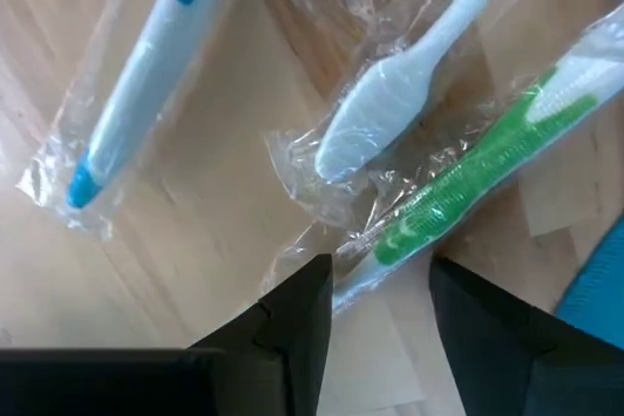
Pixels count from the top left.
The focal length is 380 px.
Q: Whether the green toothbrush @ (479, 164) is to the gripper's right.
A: Yep
